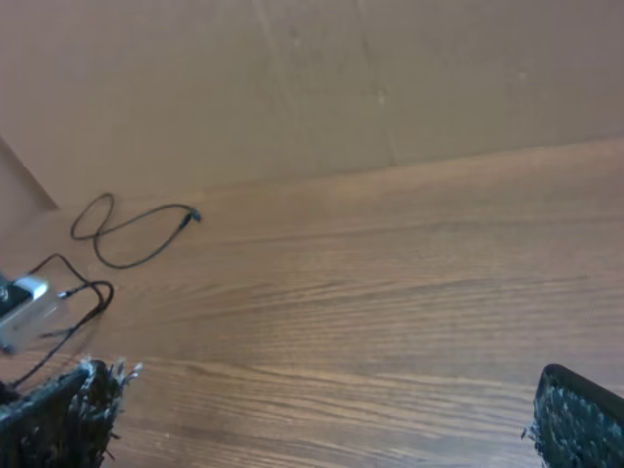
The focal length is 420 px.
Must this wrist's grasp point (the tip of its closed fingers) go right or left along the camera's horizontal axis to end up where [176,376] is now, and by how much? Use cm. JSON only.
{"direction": "left", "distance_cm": 15.8}

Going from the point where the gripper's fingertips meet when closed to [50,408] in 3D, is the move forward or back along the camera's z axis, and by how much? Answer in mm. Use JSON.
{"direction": "back", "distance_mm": 21}

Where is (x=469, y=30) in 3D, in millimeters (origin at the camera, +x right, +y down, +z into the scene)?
(201, -259, 523)

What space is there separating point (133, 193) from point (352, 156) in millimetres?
500

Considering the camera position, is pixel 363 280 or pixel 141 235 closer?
pixel 363 280

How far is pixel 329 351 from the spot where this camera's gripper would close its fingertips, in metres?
0.356

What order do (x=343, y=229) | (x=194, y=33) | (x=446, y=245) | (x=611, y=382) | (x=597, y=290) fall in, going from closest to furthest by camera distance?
1. (x=611, y=382)
2. (x=597, y=290)
3. (x=446, y=245)
4. (x=343, y=229)
5. (x=194, y=33)

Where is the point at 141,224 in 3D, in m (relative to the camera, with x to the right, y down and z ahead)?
(-0.324, -0.019, 0.817)

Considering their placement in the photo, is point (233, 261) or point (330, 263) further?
point (233, 261)

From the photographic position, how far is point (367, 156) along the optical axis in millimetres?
686

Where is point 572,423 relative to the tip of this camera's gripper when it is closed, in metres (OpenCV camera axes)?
(0.047, 0.002, -0.016)

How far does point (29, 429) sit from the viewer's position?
0.227ft

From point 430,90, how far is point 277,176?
30.8 cm

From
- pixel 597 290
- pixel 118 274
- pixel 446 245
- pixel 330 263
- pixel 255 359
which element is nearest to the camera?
pixel 597 290

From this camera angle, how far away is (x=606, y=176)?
0.499 metres

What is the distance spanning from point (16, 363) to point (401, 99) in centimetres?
66.1

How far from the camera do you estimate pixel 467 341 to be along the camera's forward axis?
1.293ft

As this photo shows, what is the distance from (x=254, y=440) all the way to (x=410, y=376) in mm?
156

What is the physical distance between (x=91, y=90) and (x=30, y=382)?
1.636 ft

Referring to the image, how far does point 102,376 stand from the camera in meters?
0.089

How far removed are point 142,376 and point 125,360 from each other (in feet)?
0.153

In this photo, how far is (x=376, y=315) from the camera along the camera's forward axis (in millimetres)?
457

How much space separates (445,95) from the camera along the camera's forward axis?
1.922ft

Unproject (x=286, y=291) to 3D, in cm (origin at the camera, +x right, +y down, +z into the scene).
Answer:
(-3.1, 7.3, 53.3)

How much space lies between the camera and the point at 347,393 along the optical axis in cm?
39.7

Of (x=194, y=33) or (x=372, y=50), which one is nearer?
(x=372, y=50)

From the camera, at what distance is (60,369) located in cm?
56.2
